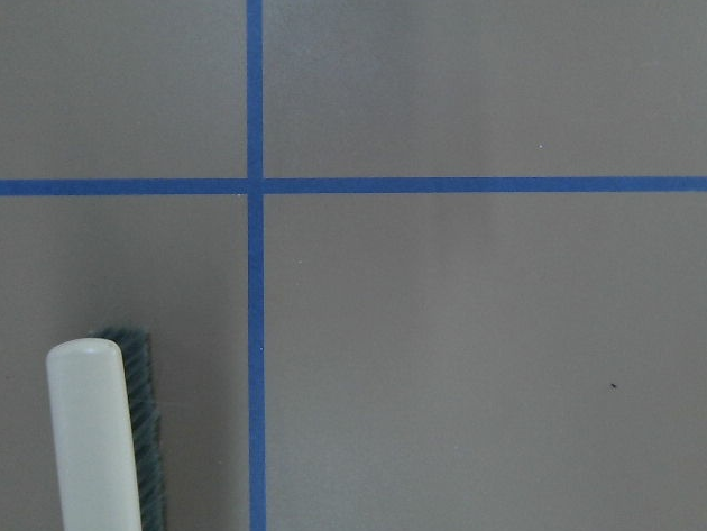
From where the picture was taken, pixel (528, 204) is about 33.6 cm away.
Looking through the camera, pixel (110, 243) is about 32.1 cm away.
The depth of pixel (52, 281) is 31.8 cm.
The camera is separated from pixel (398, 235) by 33.1 cm.
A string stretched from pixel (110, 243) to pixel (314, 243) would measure 12.5 cm.
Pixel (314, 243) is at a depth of 32.8 cm.
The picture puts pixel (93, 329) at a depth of 31.9 cm.
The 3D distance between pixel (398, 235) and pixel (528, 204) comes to 8.7 cm.
